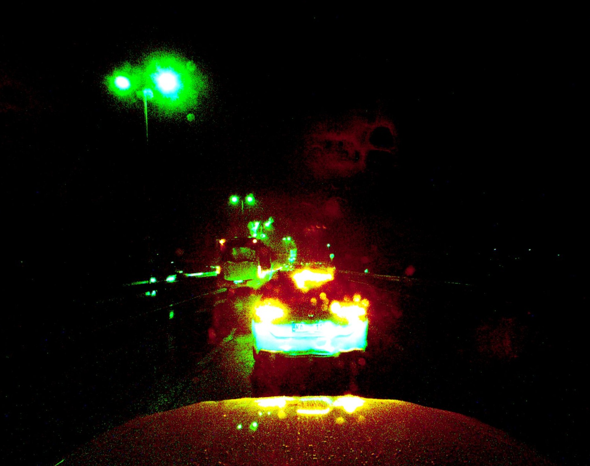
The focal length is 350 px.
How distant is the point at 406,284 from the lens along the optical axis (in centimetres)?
2049

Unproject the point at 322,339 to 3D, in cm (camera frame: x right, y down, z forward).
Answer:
(36, 141, 459)

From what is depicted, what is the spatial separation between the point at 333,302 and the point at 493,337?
14.2ft

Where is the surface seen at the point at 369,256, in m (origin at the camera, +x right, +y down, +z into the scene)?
(10.16, 3.13, 47.88)

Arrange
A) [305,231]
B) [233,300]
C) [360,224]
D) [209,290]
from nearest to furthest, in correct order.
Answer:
[305,231]
[233,300]
[209,290]
[360,224]

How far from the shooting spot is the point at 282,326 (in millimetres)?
4703

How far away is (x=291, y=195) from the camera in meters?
4.82

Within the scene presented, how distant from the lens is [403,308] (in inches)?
462

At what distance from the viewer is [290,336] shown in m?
4.65

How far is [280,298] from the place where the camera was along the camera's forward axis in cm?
479

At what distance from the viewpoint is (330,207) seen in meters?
4.98

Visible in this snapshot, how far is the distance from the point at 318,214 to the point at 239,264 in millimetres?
14298

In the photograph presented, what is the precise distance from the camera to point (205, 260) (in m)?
68.8

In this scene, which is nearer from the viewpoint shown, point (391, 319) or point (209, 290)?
point (391, 319)

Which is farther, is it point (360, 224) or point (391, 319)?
point (360, 224)

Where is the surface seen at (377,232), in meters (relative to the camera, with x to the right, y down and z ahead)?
(8.95, -0.02, 38.10)

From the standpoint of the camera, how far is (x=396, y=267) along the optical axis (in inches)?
1390

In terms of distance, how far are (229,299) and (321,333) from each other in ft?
48.2

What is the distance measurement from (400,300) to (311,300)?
10.4 meters

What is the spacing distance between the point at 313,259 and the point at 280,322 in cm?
98

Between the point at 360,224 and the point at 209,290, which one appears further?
the point at 360,224

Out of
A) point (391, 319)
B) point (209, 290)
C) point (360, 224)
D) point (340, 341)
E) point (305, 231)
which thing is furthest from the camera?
point (360, 224)

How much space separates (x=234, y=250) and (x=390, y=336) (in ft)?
42.1
